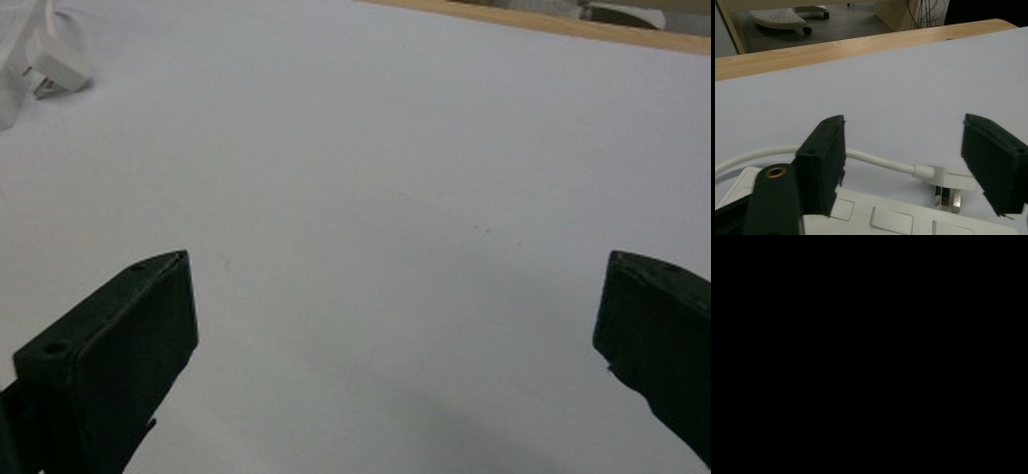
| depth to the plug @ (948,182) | 0.165m. |
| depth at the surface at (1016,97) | 0.301m. |
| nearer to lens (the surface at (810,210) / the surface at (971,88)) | The surface at (810,210). |
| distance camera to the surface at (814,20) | 1.871m. |
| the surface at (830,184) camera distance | 0.077m. |
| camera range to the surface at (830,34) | 1.712m. |
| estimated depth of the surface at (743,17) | 1.808m. |
